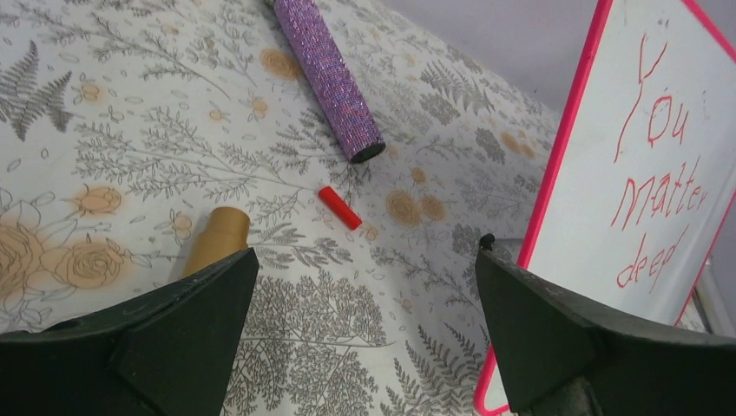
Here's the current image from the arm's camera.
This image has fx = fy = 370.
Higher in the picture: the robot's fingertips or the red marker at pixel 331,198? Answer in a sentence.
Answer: In the picture, the red marker at pixel 331,198 appears higher than the robot's fingertips.
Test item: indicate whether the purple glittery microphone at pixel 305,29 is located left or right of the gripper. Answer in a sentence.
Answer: Relative to the gripper, the purple glittery microphone at pixel 305,29 is on the left.
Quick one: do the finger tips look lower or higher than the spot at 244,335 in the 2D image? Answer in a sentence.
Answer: In the 2D image, the finger tips appear higher than the spot at 244,335.
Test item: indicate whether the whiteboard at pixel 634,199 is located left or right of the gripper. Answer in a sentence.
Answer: Relative to the gripper, the whiteboard at pixel 634,199 is on the right.
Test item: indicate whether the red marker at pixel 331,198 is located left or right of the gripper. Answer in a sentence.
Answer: Relative to the gripper, the red marker at pixel 331,198 is on the left.
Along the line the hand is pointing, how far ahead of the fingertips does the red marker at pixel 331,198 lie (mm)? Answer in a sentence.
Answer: Depth-wise, along the approach, the red marker at pixel 331,198 lies in front of the fingers by 119 millimeters.
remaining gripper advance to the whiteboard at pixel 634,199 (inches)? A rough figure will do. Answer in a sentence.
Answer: The approach depth from the fingertips to the whiteboard at pixel 634,199 is about 4 inches.
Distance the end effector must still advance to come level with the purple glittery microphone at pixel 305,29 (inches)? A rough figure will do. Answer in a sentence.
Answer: The purple glittery microphone at pixel 305,29 lies ahead of the gripper tips, along the gripper axis, by 11 inches.
